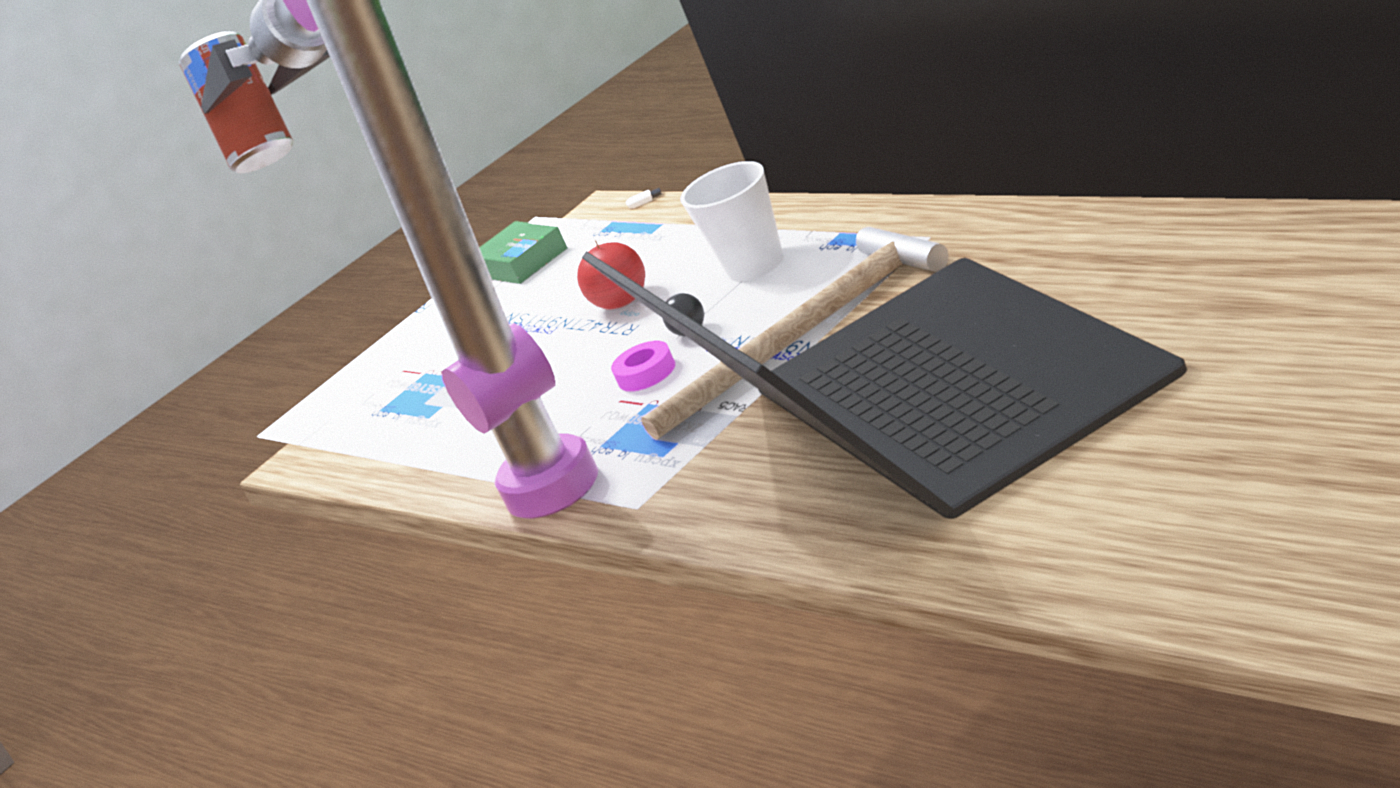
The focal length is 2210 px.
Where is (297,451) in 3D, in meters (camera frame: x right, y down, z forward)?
(-0.417, 0.060, 2.286)

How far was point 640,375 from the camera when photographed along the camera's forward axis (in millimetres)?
2100

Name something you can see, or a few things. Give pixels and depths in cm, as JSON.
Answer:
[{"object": "can", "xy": [241, 113], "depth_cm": 208.6}]

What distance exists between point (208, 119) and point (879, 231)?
2.139 ft

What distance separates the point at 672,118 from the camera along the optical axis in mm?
5195

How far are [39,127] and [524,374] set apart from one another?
3052 millimetres

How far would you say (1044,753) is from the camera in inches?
109.45

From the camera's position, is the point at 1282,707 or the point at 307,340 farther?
the point at 307,340

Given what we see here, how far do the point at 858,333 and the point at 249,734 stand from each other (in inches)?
73.39

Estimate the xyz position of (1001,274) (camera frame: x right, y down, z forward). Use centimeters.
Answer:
(27.4, -10.8, 200.4)

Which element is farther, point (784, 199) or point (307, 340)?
point (307, 340)

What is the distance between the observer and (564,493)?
1956 millimetres

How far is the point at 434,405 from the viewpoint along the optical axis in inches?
88.74

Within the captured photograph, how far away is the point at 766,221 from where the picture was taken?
2201 mm

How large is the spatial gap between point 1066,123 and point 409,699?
156.1cm

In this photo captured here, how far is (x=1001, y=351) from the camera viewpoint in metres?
1.886

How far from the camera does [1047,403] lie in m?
1.784

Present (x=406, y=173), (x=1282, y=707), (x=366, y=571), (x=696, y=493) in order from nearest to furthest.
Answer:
(x=406, y=173)
(x=696, y=493)
(x=1282, y=707)
(x=366, y=571)
